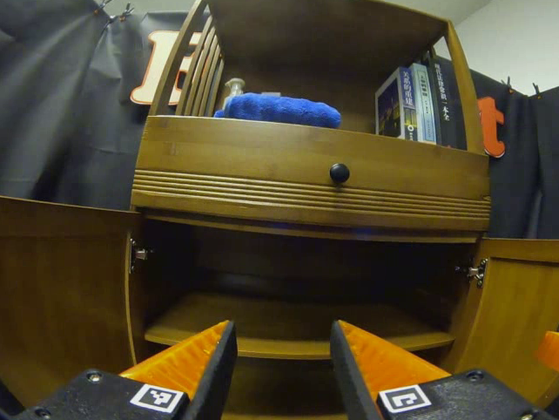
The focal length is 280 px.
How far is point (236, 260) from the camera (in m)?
0.66
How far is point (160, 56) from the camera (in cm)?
70.9
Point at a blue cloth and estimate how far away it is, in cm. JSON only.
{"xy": [279, 110], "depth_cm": 38.9}
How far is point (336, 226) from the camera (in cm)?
35.7
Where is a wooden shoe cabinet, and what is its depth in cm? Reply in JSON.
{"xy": [309, 182], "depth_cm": 35.2}
